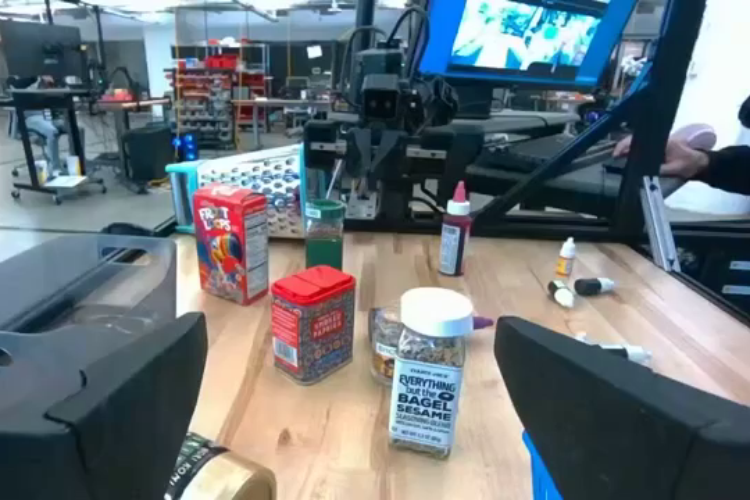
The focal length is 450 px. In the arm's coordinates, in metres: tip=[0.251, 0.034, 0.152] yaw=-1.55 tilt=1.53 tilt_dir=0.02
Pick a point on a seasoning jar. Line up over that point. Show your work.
Seasoning jar: pixel (436, 310)
Spot straight below the gripper: below the image
Offset right in the image ≈ 0.073 m
Offset up in the image ≈ 0.169 m
Image right, in the arm's axes = (cos(yaw), sin(yaw)) = (cos(-1.55), sin(-1.55)) = (0.021, -1.000)
Image up, in the arm's axes = (-sin(yaw), cos(yaw)) = (1.000, 0.021)
Move = offset right × image right + offset up × image up = 0.073 × (0.021, -1.000) + 0.169 × (1.000, 0.021) = (0.171, -0.069) m
Goal = tip + move = (0.251, 0.034) + (0.171, -0.069) = (0.422, -0.035) m
Distance to move = √(0.171² + (-0.069)²) = 0.184 m
Lined up already (within 0.02 m)? 0.184 ≥ 0.02, so no
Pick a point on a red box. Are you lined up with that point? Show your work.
Red box: pixel (229, 207)
Spot straight below the gripper: below the image
Offset right in the image ≈ -0.102 m
Offset up in the image ≈ 0.384 m
Image right, in the arm's axes = (cos(yaw), sin(yaw)) = (cos(-1.55), sin(-1.55)) = (0.021, -1.000)
Image up, in the arm's axes = (-sin(yaw), cos(yaw)) = (1.000, 0.021)
Move = offset right × image right + offset up × image up = -0.102 × (0.021, -1.000) + 0.384 × (1.000, 0.021) = (0.382, 0.110) m
Goal = tip + move = (0.251, 0.034) + (0.382, 0.110) = (0.633, 0.144) m
Distance to move = √(0.382² + 0.110²) = 0.398 m
Lined up (within 0.02 m)? 0.398 ≥ 0.02, so no
